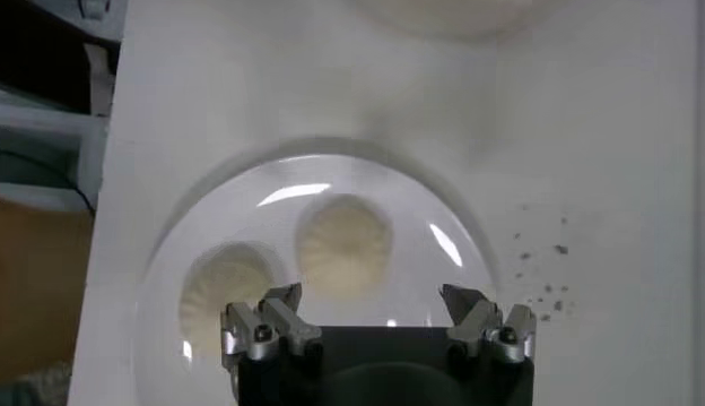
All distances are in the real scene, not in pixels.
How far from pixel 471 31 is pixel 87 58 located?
80.8 cm

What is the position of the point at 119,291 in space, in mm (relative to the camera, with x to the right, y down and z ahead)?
(-207, 78, 327)

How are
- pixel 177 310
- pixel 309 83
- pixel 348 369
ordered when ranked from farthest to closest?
pixel 309 83, pixel 177 310, pixel 348 369

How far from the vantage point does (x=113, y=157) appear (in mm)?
335

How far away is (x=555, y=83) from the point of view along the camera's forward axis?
0.382 m

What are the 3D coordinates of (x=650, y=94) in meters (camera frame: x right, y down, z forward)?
(0.319, -0.116, 0.391)

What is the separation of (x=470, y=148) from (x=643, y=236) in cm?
20.7

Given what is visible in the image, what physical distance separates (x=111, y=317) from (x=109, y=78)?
691mm

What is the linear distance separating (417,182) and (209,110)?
20.8 cm

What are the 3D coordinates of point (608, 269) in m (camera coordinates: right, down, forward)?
(0.263, 0.069, 0.375)

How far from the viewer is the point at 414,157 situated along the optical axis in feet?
1.189

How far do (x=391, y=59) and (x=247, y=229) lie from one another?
214 mm

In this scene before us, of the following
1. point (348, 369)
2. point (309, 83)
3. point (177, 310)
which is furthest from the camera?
point (309, 83)

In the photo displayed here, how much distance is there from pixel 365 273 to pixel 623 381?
0.945 ft

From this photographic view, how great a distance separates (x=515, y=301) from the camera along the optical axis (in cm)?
36.3

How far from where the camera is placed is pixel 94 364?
32.1 centimetres

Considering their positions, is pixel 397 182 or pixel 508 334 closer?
pixel 508 334

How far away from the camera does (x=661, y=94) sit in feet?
1.286

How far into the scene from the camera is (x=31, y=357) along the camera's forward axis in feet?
3.274

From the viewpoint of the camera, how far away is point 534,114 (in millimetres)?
378

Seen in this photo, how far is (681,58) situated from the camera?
397 mm

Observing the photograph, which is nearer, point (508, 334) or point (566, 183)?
point (508, 334)
